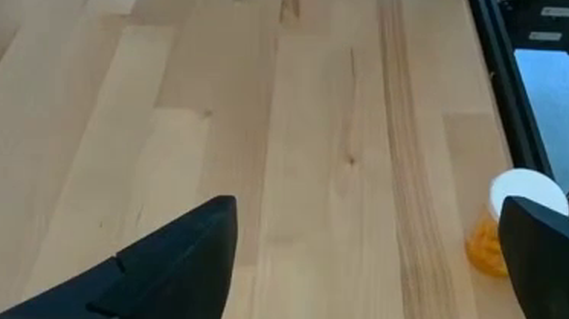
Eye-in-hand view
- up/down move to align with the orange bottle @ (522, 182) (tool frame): 2.7 inches down
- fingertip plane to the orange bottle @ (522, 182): 6.7 inches
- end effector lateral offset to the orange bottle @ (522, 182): 4.3 inches to the right
